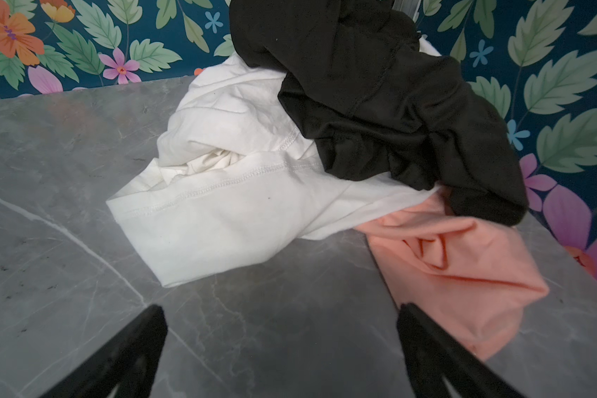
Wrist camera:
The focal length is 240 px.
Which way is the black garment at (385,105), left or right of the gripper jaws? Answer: right
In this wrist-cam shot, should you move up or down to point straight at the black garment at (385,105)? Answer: up
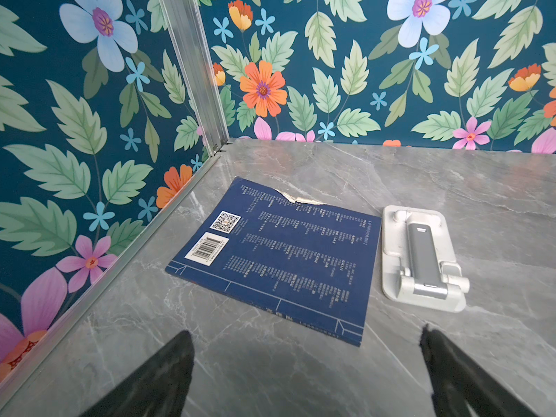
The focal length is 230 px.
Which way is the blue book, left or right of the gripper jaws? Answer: left
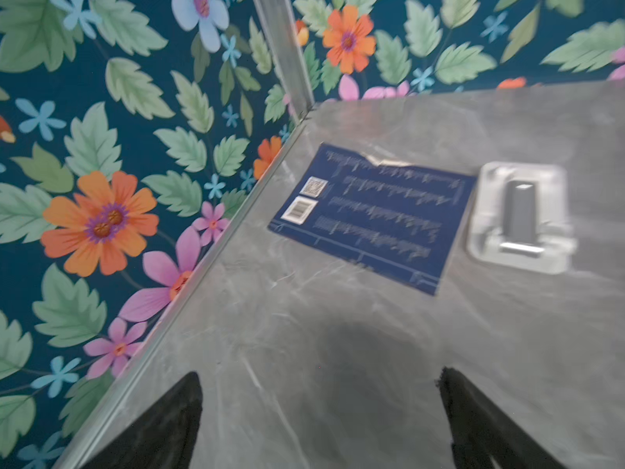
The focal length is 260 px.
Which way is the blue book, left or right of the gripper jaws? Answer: right
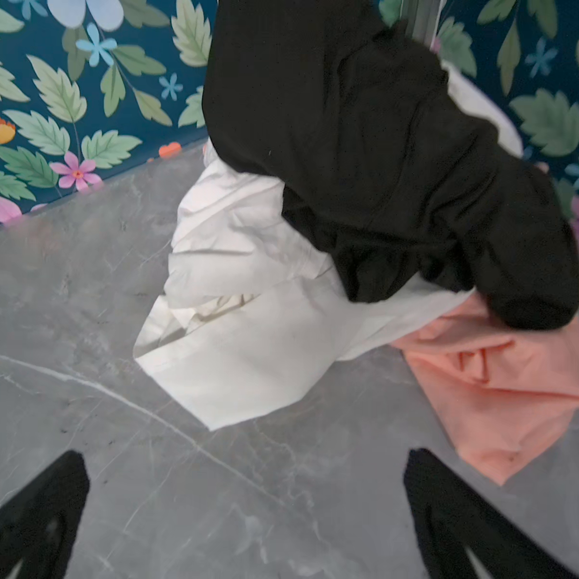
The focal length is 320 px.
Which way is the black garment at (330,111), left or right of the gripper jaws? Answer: right
